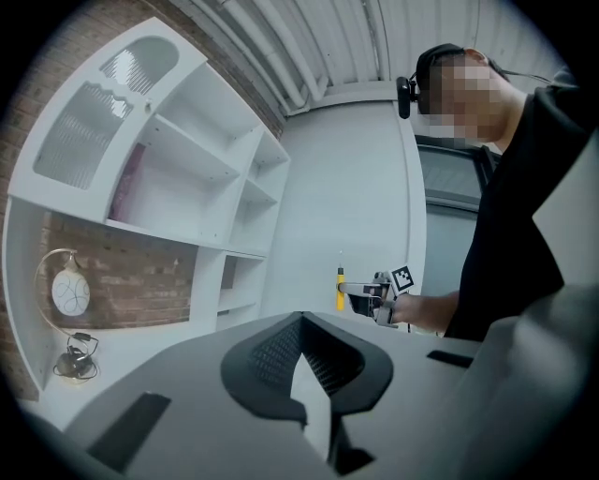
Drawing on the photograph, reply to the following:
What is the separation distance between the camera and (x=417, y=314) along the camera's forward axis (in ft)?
0.85

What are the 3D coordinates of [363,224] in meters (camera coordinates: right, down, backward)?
(0.378, -0.100, -0.784)

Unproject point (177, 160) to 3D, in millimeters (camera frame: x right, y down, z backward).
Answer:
(-529, -351, -449)

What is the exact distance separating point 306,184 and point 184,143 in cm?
79.3

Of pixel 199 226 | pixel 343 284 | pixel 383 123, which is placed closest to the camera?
pixel 343 284

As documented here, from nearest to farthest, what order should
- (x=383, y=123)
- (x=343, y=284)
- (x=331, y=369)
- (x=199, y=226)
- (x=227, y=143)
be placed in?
(x=331, y=369) → (x=343, y=284) → (x=199, y=226) → (x=227, y=143) → (x=383, y=123)

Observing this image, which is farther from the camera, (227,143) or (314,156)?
(314,156)

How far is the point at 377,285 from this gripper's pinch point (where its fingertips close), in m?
0.28

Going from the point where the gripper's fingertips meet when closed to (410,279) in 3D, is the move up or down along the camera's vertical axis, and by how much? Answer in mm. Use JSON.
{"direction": "down", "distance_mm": 41}

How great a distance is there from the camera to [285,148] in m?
1.17

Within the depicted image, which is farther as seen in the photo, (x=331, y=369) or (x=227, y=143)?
(x=227, y=143)

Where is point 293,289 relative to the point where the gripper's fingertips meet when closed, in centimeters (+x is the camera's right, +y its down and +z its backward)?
(-4.5, 25.5, -77.3)

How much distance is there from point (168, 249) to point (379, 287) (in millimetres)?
885

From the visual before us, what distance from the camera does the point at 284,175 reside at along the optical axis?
84.1cm

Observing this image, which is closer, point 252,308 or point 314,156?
point 252,308

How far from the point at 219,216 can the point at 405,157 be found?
1158 millimetres

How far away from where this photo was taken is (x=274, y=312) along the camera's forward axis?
0.90 m

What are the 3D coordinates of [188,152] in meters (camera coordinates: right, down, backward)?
(-0.417, -0.337, -0.399)

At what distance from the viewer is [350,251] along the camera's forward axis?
78.8cm

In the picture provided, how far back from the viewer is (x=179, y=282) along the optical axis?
612 millimetres

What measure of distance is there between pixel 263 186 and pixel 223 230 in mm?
481

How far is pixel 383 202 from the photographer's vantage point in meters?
0.76

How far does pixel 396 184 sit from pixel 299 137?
0.95m

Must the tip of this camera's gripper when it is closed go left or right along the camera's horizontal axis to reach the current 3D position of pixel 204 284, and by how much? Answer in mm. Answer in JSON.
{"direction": "left", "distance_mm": 441}

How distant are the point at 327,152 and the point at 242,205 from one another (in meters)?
0.75

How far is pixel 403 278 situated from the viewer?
0.29m

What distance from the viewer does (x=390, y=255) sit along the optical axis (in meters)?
0.69
